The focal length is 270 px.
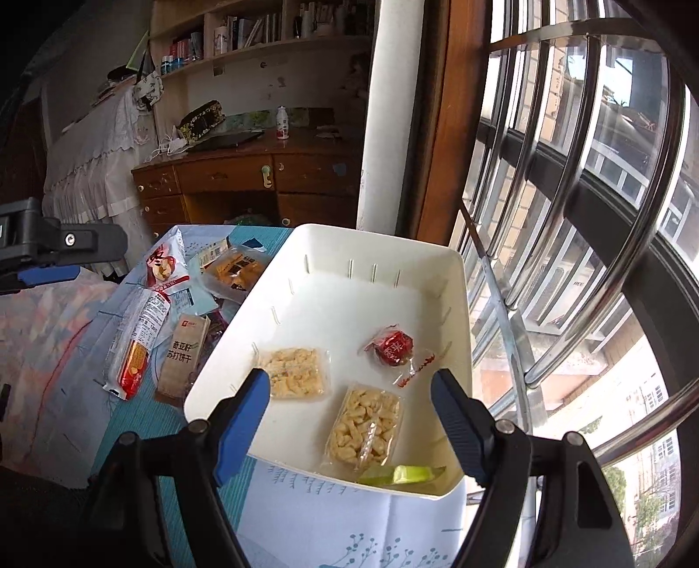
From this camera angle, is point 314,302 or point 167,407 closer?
point 167,407

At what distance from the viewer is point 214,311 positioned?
1.146 ft

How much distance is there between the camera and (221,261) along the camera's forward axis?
1.269 feet

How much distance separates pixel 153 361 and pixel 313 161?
0.794m

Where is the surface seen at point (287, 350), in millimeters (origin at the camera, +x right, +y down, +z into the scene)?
(-73, 58, 304)

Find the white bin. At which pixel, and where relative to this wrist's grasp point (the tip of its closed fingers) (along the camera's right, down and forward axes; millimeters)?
(459, 279), offset (143, -65, 203)

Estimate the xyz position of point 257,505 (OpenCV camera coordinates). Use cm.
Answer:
(-9.5, 20.8, 20.1)

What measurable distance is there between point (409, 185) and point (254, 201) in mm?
1047

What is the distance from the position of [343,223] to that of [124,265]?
1414mm

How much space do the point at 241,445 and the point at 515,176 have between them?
0.419 metres

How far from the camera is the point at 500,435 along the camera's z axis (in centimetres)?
6.5

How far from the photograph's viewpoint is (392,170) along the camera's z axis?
0.628 meters

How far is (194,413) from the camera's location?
0.193m

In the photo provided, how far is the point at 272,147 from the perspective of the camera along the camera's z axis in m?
0.841

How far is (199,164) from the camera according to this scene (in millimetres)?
869

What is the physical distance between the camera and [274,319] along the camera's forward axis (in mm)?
354

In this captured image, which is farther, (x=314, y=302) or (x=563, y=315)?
(x=563, y=315)

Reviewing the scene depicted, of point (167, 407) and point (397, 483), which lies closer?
point (397, 483)
